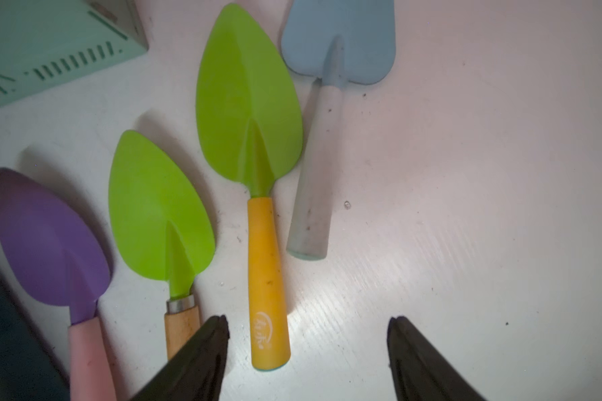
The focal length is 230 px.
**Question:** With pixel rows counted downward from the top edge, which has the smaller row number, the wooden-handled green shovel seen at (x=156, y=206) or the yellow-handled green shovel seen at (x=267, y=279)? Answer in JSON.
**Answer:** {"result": "the wooden-handled green shovel"}

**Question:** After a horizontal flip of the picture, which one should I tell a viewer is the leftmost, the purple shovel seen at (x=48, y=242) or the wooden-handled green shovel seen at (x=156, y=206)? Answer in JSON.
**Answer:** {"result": "the wooden-handled green shovel"}

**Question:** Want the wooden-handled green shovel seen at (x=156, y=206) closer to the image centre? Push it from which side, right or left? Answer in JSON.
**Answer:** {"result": "left"}

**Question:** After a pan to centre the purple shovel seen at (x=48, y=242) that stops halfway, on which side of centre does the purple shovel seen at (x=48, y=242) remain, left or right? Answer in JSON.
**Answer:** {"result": "left"}

